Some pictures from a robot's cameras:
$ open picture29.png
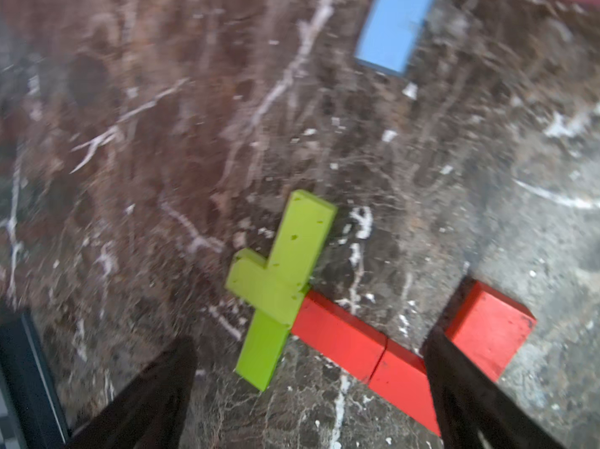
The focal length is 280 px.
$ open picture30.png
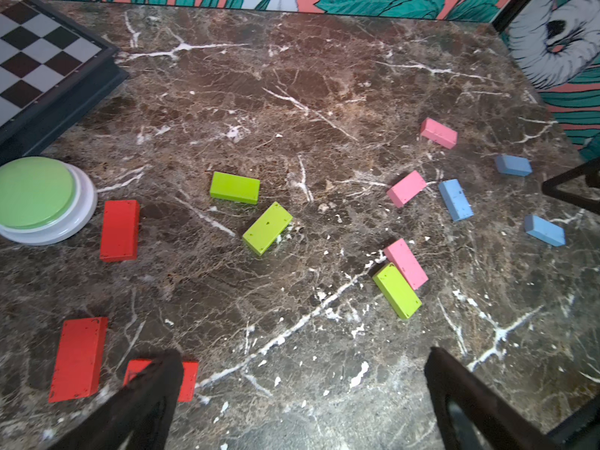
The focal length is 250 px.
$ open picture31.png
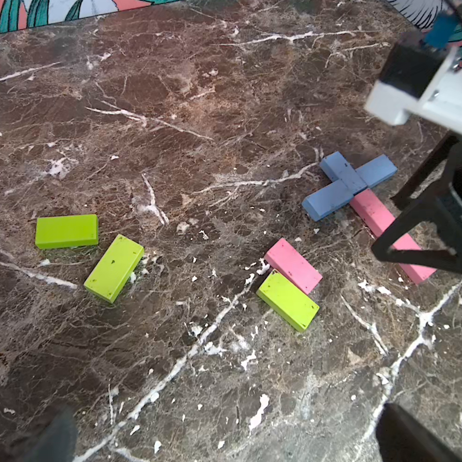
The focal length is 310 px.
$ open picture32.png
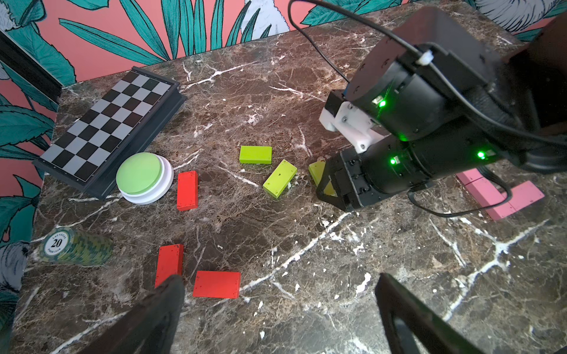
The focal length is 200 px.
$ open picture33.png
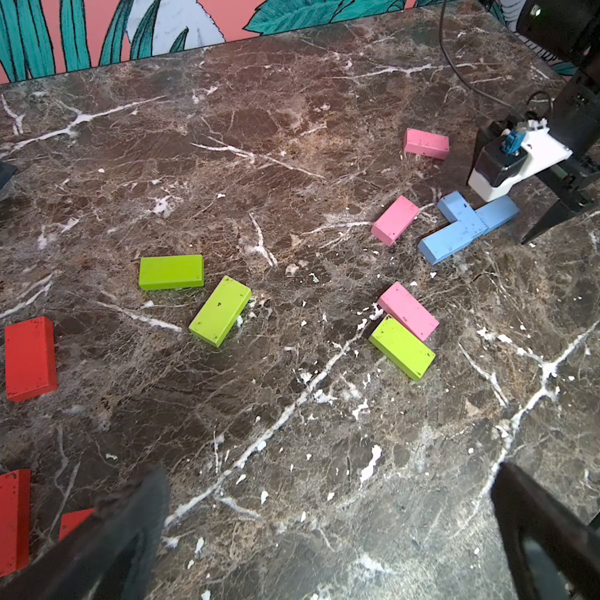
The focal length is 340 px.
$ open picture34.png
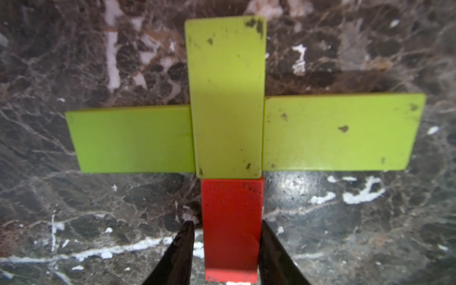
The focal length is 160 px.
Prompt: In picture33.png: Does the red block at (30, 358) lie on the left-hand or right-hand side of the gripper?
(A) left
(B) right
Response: (A) left

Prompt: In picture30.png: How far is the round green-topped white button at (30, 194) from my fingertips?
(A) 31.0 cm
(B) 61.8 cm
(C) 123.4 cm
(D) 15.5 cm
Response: (A) 31.0 cm

